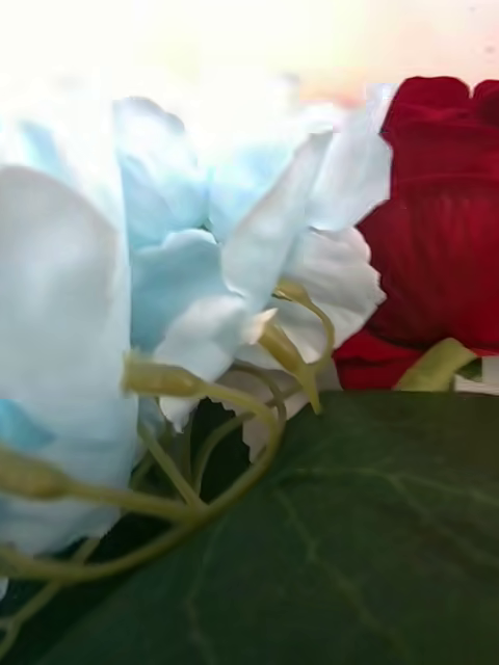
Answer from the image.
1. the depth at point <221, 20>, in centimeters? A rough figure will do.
Point <221, 20> sits about 12 centimeters away.
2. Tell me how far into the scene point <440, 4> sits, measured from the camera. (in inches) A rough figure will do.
Estimated at 5 inches.
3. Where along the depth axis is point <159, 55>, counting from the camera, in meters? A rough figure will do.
0.12 meters.
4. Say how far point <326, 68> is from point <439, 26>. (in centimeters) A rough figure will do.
Looks like 4 centimeters.
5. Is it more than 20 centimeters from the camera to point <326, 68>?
no
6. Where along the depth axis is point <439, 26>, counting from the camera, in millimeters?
130 millimeters.
